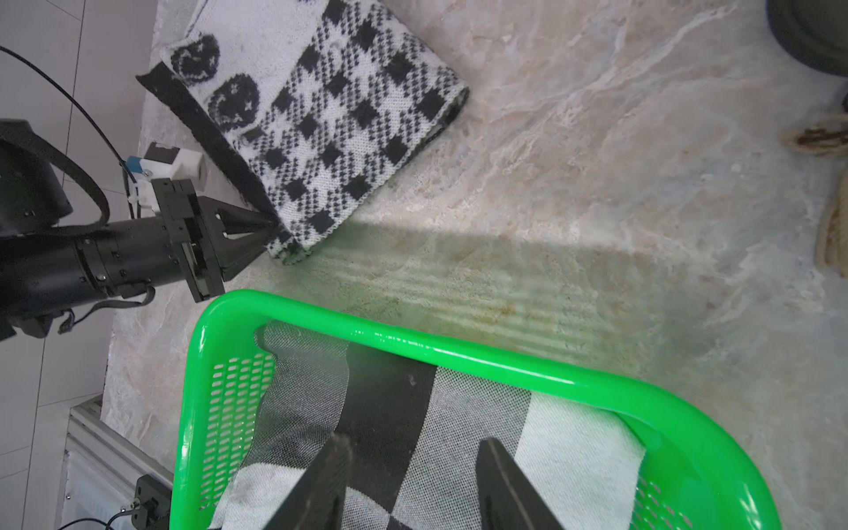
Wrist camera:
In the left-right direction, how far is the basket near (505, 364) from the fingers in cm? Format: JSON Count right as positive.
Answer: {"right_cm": 4.9}
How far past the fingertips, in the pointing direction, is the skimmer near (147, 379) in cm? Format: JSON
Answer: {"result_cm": null}
